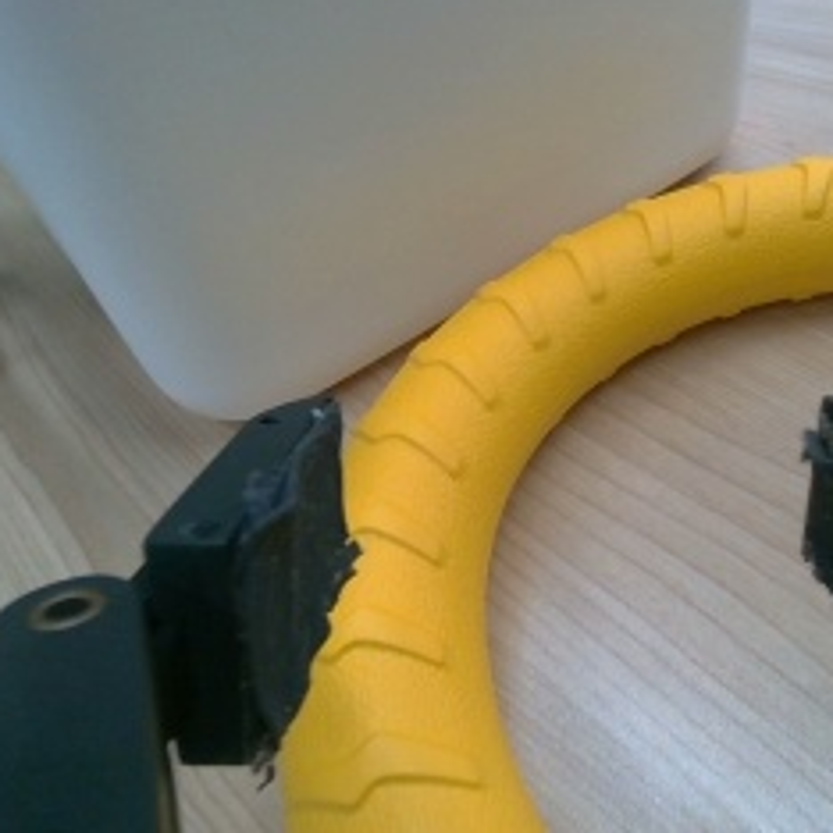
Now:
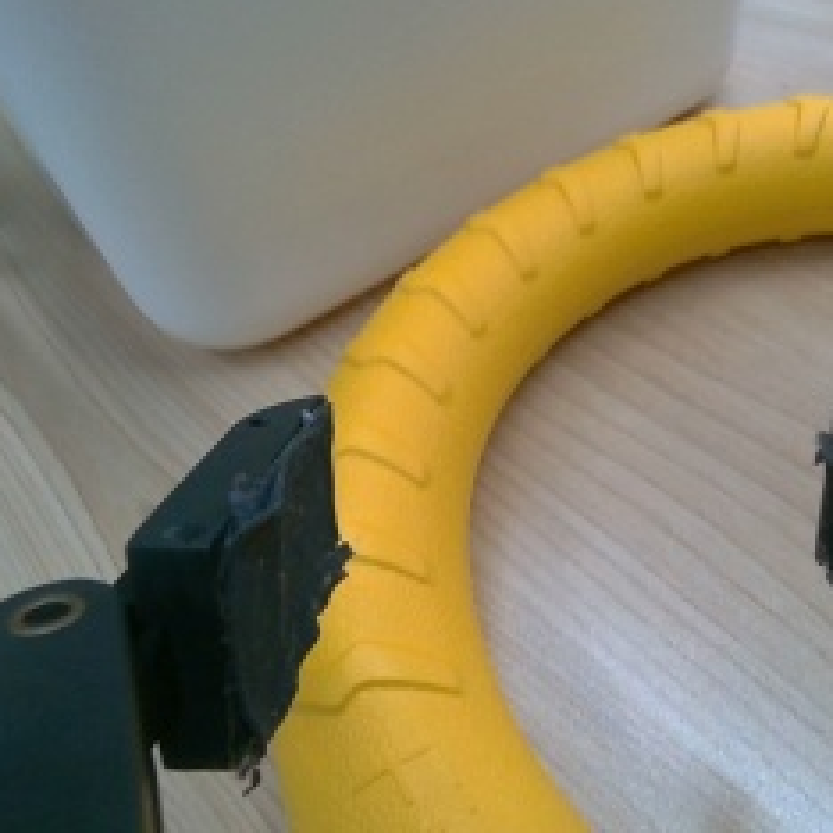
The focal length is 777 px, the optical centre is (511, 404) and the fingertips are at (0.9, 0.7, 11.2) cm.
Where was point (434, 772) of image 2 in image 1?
out of view
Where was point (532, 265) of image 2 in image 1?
[543, 334]
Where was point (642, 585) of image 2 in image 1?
[665, 661]
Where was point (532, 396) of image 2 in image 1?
[547, 465]
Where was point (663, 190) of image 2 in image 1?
[673, 255]
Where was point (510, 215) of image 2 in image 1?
[521, 284]
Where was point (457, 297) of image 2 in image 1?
[469, 368]
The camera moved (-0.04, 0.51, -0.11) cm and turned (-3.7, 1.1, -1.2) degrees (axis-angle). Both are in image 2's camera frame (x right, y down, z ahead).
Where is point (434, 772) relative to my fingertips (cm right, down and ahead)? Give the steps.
In image 1: out of view, so can't triangulate
Depth by eye: about 11.4 cm
Right of the camera = (x - centre x) * depth / focal length = (434 - 511) * 11.4 / 777 = -1.1 cm
Down from the camera = (y - centre y) * depth / focal length = (772 - 404) * 11.4 / 777 = 5.4 cm
Offset = (right, down, depth) - fingertips = (-1.1, 5.4, 11.4) - (0.9, 0.7, 11.2) = (-2.0, 4.7, 0.2) cm
If I closed now, would that point be between the fingertips? no
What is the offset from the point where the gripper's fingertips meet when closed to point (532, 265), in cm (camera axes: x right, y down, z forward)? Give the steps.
In image 1: (543, 334)
Lens distortion: small
Without the rotation = (543, 334) rotated by (3.7, -1.1, 1.2) degrees = (530, 284)
Parallax in y = 284 - 265 = 19 px
Pixels from centre = 284 - 404 = -120 px
Depth = (focal length * move down - pixels from centre * move ahead) / parallax = (777 * 0.51 - (-120) * (-0.11)) / 19 = (396.27 - 13.2) / 19 = 383.07 / 19 = 20.2 cm
Right of the camera = (x - centre x) * depth / focal length = (532 - 511) * 20.2 / 777 = 0.5 cm
Down from the camera = (y - centre y) * depth / focal length = (265 - 404) * 20.2 / 777 = -3.6 cm
Offset = (right, down, depth) - fingertips = (0.5, -3.6, 20.2) - (0.9, 0.7, 11.2) = (-0.4, -4.3, 9.0) cm
If I closed now, would that point be between the fingertips? no
